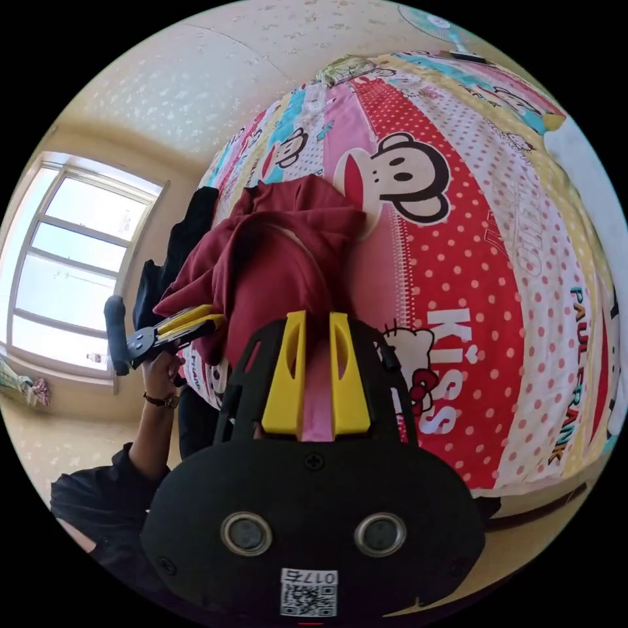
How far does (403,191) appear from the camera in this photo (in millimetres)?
172

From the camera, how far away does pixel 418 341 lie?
0.14 meters

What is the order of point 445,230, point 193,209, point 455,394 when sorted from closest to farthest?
point 455,394 → point 445,230 → point 193,209

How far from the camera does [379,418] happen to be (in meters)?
0.06

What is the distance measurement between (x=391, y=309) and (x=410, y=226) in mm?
95

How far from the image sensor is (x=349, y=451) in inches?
1.84

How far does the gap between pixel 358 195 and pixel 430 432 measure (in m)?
0.28

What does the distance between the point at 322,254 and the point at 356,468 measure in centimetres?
16.3

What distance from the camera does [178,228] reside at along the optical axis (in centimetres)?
44.9

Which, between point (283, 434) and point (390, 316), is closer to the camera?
point (283, 434)

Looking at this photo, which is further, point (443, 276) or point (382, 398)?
point (443, 276)

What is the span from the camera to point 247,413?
0.06m

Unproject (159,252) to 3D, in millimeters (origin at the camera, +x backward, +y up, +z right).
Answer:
(-1103, 550, -1248)

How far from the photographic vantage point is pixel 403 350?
0.14 meters

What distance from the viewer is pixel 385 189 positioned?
0.19 metres

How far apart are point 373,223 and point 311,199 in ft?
0.39

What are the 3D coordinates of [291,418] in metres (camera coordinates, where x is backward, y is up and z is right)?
(-0.061, -0.036, -0.009)

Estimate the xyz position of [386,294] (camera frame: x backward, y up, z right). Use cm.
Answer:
(-16.3, 2.4, 6.7)

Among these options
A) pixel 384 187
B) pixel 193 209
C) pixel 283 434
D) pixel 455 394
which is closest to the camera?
pixel 283 434

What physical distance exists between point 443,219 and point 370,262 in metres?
0.09

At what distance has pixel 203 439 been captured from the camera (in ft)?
1.25

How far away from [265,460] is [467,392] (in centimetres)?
14.8

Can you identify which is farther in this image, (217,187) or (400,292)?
(217,187)
